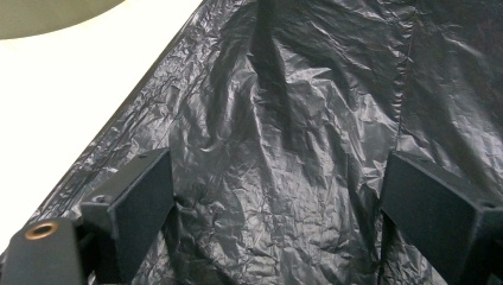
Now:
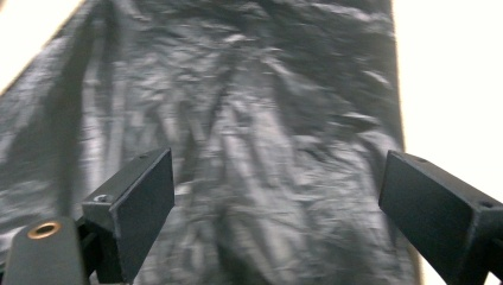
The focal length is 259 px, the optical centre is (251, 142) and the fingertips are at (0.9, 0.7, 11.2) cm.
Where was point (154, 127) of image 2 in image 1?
[327, 91]
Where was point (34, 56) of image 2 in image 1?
[187, 21]
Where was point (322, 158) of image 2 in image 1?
out of view
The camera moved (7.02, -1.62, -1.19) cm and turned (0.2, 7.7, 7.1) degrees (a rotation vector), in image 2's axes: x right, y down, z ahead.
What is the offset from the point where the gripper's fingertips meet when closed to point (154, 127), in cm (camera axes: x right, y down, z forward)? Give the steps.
Same point in image 1: (327, 91)
Lens distortion: small
Without the rotation = (327, 91) rotated by (-0.2, -7.7, -7.1) degrees = (284, 87)
Shift in x = 284 - 154 = 130 px
Pixels from centre = 284 - 251 = 33 px
Depth = (focal length × move right - pixels from centre × move ahead) / shift = (259 × 7.02 - 33 × (-1.19)) / 130 = (1818.18 - (-39.27)) / 130 = 1857.45 / 130 = 14.3 cm
Right of the camera = (x - centre x) × depth / focal length = (154 - 251) × 14.3 / 259 = -5.4 cm
Down from the camera = (y - centre y) × depth / focal length = (127 - 142) × 14.3 / 259 = -0.8 cm
Offset = (right, down, depth) - fingertips = (-5.4, -0.8, 14.3) - (0.9, 0.7, 11.2) = (-6.3, -1.5, 3.1) cm
Would closing now pinch that exact spot? no
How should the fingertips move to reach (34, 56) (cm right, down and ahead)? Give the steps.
Same point in image 1: (187, 21)
Lens distortion: small
Without the rotation = (187, 21) rotated by (-0.2, -7.7, -7.1) degrees = (133, 28)
Shift in x = 133 - 34 = 99 px
Pixels from centre = 133 - 251 = -118 px
Depth = (focal length × move right - pixels from centre × move ahead) / shift = (259 × 7.02 - (-118) × (-1.19)) / 99 = (1818.18 - 140.42) / 99 = 1677.76 / 99 = 16.9 cm
Right of the camera ≈ -14.3 cm
Down from the camera ≈ -5.7 cm
Offset = (right, down, depth) - fingertips = (-14.3, -5.7, 16.9) - (0.9, 0.7, 11.2) = (-15.2, -6.4, 5.7) cm
Would closing now pinch that exact spot? no
